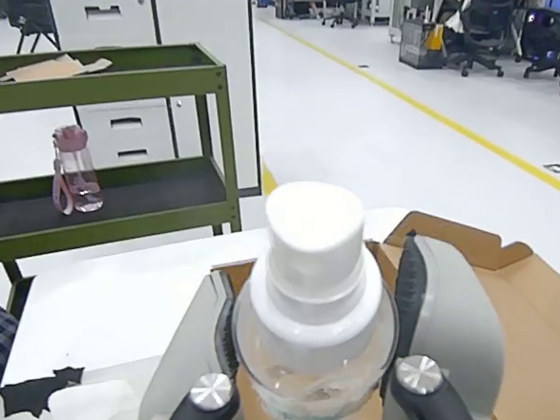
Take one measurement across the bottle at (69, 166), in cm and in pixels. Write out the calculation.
True size ≈ 21.0 cm
Endpoints: (60, 128), (80, 211)
Size in pixels = √((80 - 60)² + (211 - 128)²) = 85 px
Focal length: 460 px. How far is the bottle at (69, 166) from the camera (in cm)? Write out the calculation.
Depth = focal length × true size / size in pixels = 460 × 21.0 / 85 = 113.6 cm
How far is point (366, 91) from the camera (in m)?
3.60
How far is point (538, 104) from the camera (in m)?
3.49
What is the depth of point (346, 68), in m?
4.19
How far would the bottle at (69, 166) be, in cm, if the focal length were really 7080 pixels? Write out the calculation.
Depth = focal length × true size / size in pixels = 7080 × 21.0 / 85 = 1749.2 cm
